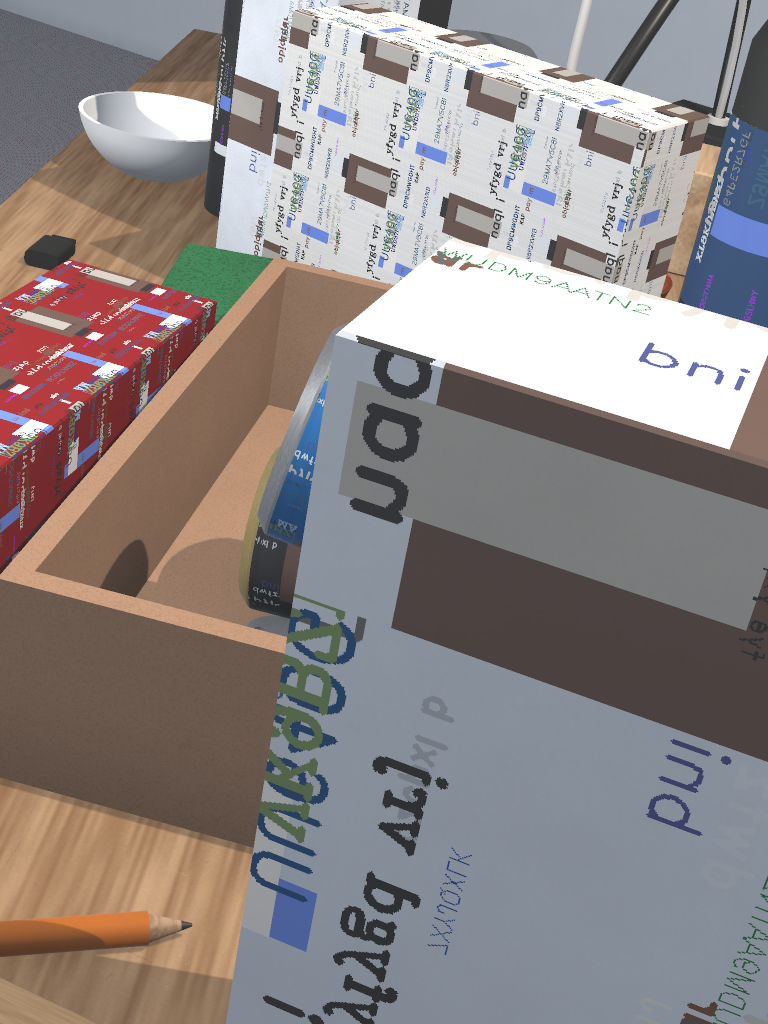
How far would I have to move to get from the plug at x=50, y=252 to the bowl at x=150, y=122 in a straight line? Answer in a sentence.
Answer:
The real-world distance between the plug at x=50, y=252 and the bowl at x=150, y=122 is approximately 24.4 centimeters.
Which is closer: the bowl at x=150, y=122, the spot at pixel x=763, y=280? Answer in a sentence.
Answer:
Of the bowl at x=150, y=122 and the spot at pixel x=763, y=280, the one in front from the camera's view is the spot at pixel x=763, y=280.
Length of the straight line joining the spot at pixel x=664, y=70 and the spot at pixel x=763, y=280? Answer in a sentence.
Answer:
As the crow flies, the spot at pixel x=664, y=70 to the spot at pixel x=763, y=280 is 340.4 centimeters.
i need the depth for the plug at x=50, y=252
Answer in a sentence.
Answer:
Seen from the camera, the plug at x=50, y=252 lies at a depth of 81.7 centimeters.
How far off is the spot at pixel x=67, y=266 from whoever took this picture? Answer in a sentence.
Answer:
The spot at pixel x=67, y=266 lies at roughly 64.2 centimeters from the camera.
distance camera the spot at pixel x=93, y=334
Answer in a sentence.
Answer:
The distance between the lens and the spot at pixel x=93, y=334 is 58.6 centimeters.
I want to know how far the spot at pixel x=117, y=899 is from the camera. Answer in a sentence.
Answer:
The depth at the spot at pixel x=117, y=899 is 42.8 centimeters.
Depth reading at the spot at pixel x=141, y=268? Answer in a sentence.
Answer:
The spot at pixel x=141, y=268 appears at a camera distance of 84.4 centimeters.
